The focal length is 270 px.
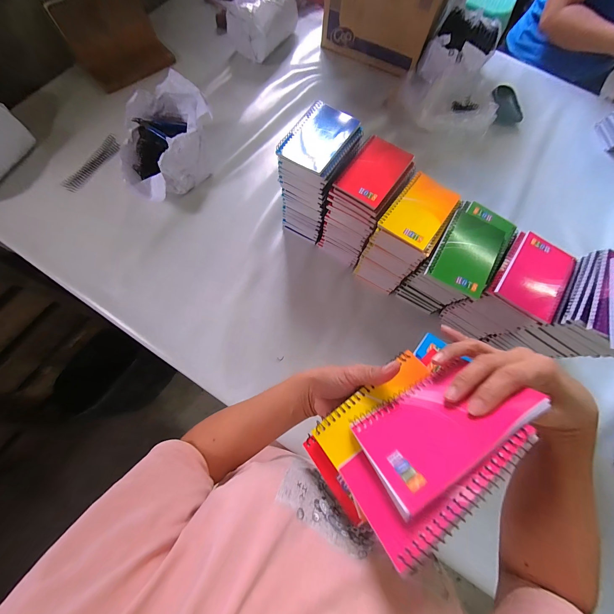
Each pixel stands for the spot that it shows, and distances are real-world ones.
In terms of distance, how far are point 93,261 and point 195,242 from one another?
0.208 metres

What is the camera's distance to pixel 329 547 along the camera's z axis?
211 mm

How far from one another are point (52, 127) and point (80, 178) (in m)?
0.152

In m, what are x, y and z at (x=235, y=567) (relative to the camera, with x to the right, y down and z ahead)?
(-0.046, 0.168, 0.172)

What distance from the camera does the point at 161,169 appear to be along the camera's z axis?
0.537 m

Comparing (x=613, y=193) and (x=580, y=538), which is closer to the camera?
(x=580, y=538)

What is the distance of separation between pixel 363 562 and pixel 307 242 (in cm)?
51.5

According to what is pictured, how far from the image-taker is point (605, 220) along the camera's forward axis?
63.0 cm

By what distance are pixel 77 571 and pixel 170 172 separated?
606 millimetres

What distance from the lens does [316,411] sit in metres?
0.308

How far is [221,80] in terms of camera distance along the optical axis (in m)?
0.687

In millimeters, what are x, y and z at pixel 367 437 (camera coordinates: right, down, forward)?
(53, 115, 233)

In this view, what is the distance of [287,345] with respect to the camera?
52.6 centimetres

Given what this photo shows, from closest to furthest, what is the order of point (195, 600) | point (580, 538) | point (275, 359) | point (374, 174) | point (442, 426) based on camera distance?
point (195, 600) < point (442, 426) < point (580, 538) < point (374, 174) < point (275, 359)

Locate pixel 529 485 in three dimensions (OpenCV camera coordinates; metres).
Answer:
(0.226, 0.182, 0.271)

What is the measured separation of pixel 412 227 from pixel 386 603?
410mm

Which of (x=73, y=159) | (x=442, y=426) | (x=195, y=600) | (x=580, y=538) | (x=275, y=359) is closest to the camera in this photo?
(x=195, y=600)

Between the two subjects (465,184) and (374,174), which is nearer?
(374,174)

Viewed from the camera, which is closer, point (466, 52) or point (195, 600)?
point (195, 600)

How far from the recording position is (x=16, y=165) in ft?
1.900

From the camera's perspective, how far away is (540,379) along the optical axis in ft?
0.701

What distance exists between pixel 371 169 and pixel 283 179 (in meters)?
0.151

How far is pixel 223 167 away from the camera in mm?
627
